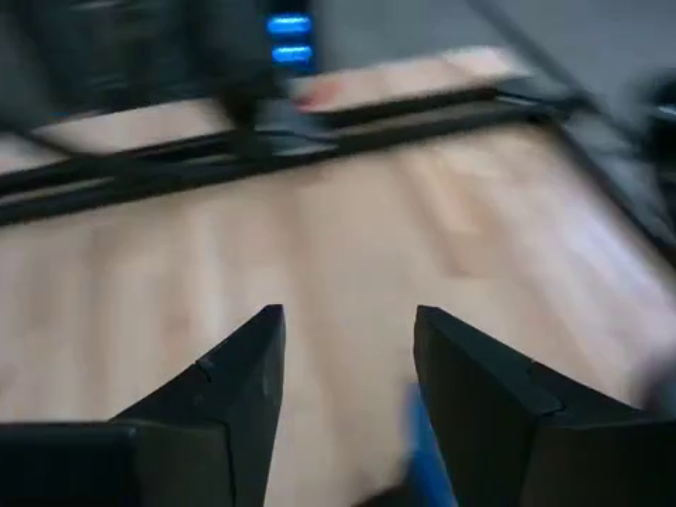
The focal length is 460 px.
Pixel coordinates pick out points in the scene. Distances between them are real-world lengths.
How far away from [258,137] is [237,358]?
0.474 m

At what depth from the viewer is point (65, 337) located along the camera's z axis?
41.1 centimetres

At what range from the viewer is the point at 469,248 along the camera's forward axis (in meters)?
0.472

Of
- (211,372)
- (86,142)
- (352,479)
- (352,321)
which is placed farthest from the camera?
(86,142)

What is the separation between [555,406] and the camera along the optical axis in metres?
0.065

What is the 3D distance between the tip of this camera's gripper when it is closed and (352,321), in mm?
315

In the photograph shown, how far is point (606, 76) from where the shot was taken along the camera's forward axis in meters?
2.106

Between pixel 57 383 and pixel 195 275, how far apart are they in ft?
0.502

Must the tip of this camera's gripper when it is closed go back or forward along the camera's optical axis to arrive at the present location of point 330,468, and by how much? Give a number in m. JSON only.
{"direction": "forward", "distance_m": 0.237}

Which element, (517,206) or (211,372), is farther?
(517,206)

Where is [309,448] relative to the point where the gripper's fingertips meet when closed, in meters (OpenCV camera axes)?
(-0.027, 0.133, 0.245)

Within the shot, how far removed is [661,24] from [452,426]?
3050 millimetres

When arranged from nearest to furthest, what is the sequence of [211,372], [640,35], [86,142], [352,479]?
[211,372] < [352,479] < [86,142] < [640,35]

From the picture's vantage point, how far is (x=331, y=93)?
61.7cm

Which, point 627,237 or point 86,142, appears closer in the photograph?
point 627,237

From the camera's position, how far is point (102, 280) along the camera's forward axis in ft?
1.476

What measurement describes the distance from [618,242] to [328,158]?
32.3 cm

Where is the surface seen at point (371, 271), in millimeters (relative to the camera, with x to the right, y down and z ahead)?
(32, 17, 456)

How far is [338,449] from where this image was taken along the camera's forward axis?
35.4 cm

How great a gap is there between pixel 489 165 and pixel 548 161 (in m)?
0.070

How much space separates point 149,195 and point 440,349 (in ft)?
1.631

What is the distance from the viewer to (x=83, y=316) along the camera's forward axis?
1.397 ft

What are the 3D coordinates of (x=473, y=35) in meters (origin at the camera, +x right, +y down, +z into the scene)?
(0.687, -1.104, 2.342)

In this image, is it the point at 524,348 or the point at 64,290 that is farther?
the point at 64,290

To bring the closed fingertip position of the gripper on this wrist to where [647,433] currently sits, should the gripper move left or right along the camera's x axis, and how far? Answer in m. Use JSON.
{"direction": "right", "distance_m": 0.026}

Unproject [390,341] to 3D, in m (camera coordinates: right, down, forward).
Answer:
(0.046, 0.078, 0.410)

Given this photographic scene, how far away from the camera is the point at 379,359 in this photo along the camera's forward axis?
39.9 centimetres
